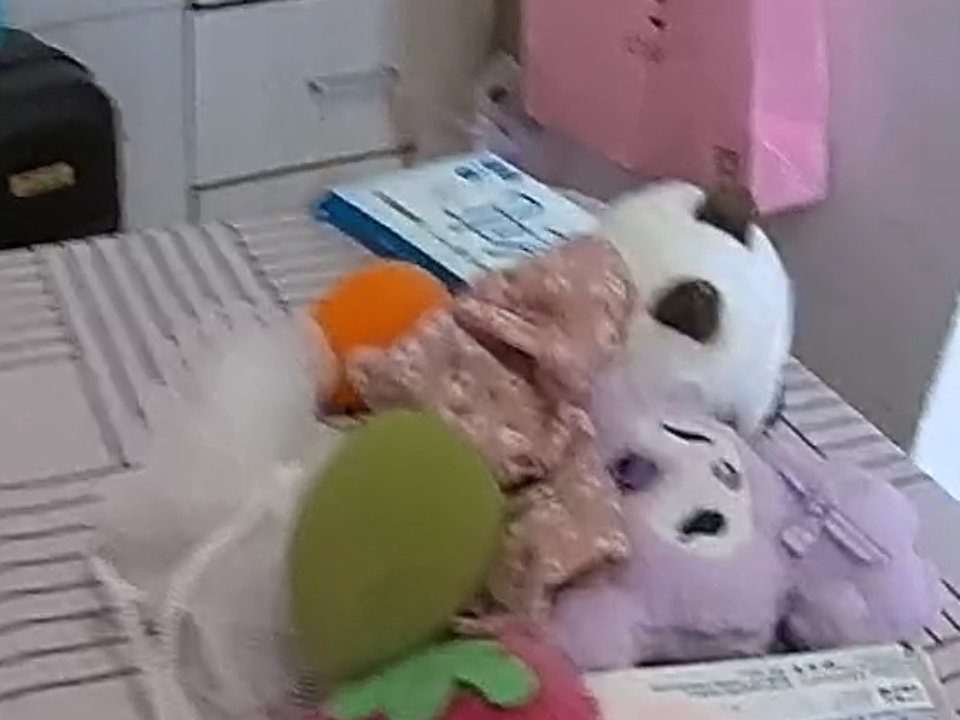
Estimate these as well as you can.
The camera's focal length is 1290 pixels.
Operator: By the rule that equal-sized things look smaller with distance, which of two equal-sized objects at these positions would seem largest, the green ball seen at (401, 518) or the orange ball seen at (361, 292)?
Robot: The green ball
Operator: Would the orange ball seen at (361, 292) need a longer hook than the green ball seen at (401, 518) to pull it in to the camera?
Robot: Yes
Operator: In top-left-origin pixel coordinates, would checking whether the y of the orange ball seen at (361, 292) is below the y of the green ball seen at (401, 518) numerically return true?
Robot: Yes
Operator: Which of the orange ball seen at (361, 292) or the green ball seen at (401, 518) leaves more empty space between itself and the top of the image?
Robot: The green ball
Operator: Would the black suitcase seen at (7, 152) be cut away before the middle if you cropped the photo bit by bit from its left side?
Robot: Yes
